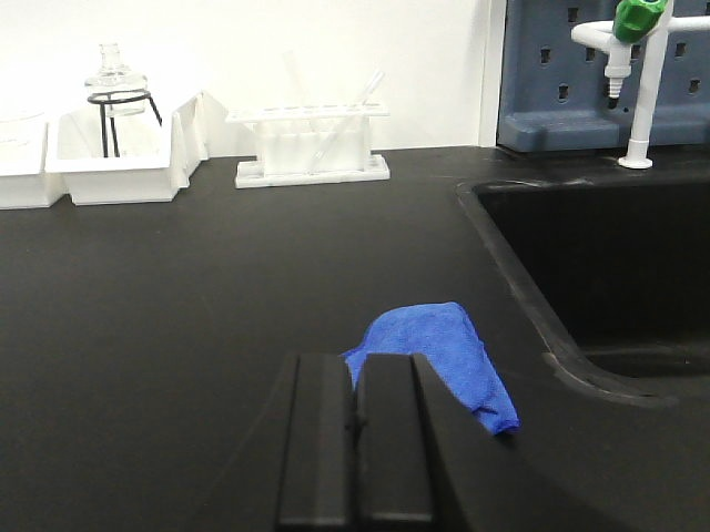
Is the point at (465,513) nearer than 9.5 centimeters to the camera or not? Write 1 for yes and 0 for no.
1
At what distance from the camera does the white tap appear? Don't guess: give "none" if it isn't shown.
72.3 centimeters
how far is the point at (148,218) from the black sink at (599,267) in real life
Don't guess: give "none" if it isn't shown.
60.2 centimeters
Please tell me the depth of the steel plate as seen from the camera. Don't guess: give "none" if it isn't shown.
none
